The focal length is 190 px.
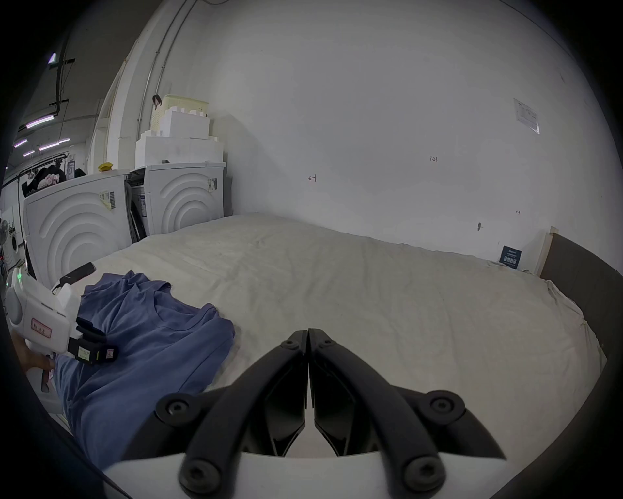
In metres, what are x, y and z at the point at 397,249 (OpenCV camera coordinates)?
(0.383, -0.001, 0.773)

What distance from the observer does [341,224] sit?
1037 mm

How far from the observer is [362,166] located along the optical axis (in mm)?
894

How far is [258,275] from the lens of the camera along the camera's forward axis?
1.523ft

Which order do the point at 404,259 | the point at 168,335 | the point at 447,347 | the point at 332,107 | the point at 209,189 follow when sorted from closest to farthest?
the point at 168,335 < the point at 447,347 < the point at 404,259 < the point at 332,107 < the point at 209,189

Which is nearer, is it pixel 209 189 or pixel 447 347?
pixel 447 347

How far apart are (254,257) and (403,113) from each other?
99.1 cm

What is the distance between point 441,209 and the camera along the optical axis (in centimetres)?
80.1

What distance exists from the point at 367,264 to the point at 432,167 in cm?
65.8

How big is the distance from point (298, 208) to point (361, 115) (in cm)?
65.3

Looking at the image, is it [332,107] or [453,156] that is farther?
[332,107]

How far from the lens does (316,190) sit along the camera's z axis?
40.61 inches

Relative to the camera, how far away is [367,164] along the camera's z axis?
34.63 inches

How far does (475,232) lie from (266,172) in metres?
1.301

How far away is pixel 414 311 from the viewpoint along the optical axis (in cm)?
36.8

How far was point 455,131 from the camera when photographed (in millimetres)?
633

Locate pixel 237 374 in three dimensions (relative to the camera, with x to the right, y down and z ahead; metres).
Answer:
(-0.106, 0.179, 0.214)

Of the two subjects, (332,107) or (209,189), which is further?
(209,189)

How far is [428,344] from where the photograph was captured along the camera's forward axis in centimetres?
27.5

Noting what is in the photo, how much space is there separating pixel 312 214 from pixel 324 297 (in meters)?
0.750

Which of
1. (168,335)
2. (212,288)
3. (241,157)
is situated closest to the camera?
(168,335)

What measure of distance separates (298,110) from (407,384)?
1.263 metres

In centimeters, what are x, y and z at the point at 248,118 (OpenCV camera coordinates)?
(-43.5, -90.4, 102.9)
